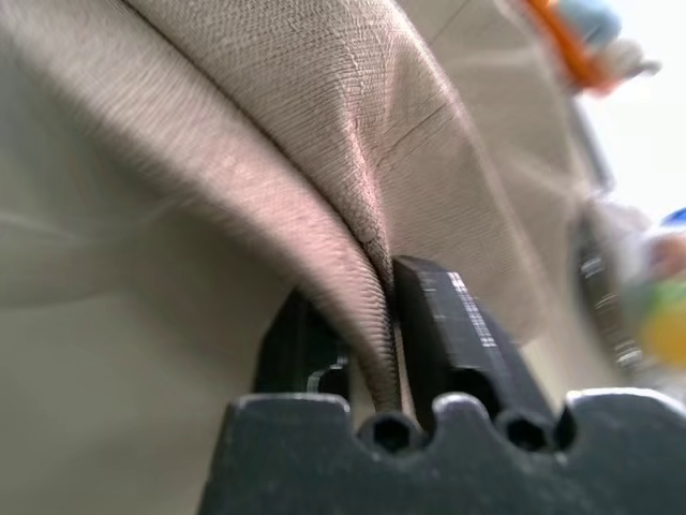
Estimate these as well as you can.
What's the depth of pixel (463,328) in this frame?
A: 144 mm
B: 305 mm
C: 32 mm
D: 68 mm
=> D
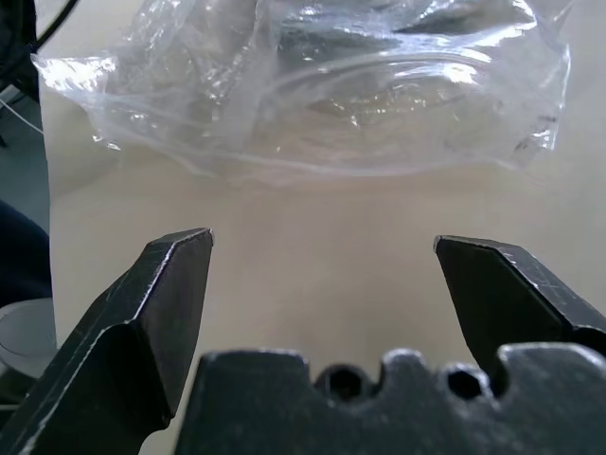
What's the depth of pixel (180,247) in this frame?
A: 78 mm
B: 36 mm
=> A
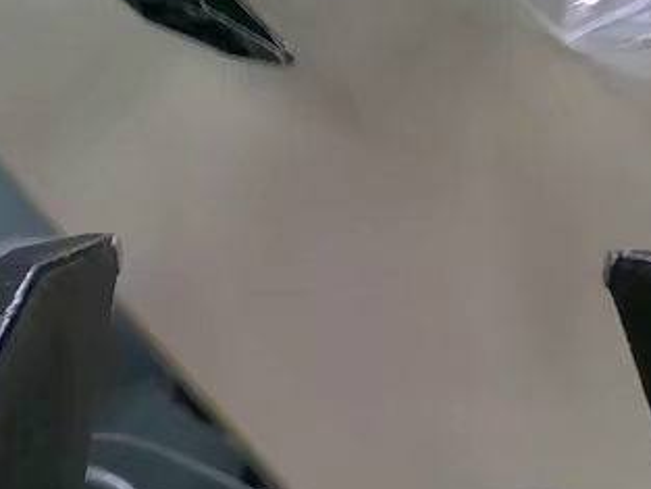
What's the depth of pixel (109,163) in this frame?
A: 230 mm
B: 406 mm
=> A
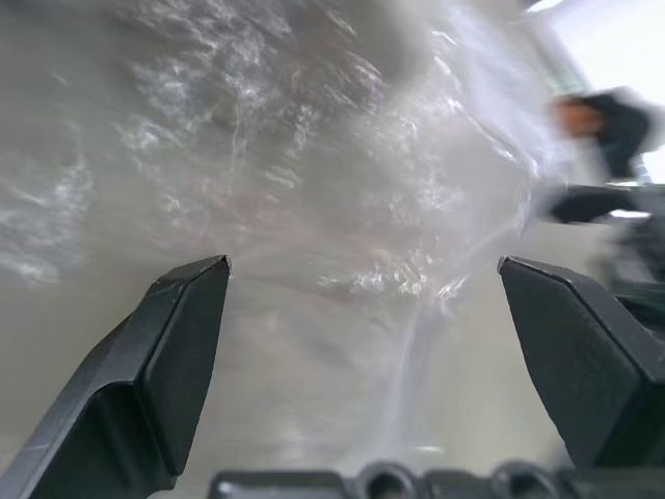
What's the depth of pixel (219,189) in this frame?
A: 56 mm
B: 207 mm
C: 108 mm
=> C
